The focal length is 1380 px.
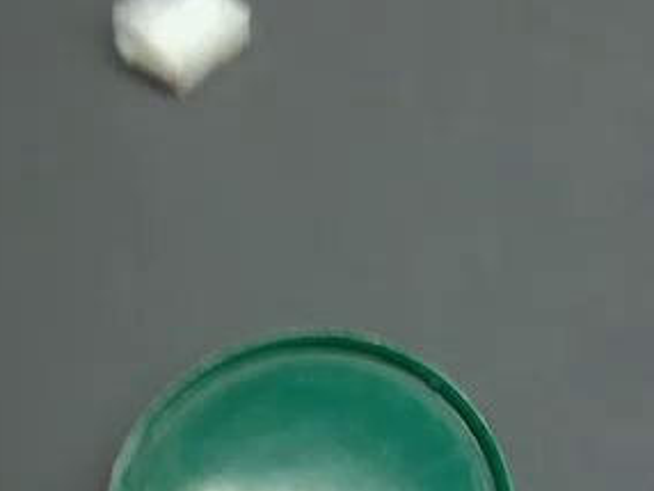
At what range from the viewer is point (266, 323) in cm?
32.9

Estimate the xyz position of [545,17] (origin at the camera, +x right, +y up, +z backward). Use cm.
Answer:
(5.9, 6.2, -37.1)

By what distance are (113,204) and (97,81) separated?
3.5cm

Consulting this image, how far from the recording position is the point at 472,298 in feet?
1.092

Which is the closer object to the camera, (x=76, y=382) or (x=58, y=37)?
(x=76, y=382)

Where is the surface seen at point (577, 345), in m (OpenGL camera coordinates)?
(0.060, -0.024, -0.329)

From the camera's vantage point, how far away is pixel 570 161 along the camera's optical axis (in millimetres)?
351

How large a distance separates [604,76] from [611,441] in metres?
0.101

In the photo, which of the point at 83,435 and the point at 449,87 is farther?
the point at 449,87

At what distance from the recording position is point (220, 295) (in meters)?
0.331

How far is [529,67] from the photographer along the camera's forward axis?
0.363m

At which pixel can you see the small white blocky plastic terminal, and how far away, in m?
(181, 23), 0.352 m

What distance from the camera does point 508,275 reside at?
13.23 inches

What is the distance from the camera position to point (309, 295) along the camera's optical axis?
1.088ft

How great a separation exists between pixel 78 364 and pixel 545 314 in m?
0.109

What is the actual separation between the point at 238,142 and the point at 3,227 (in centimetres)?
5.9

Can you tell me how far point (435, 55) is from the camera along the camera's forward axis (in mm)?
363
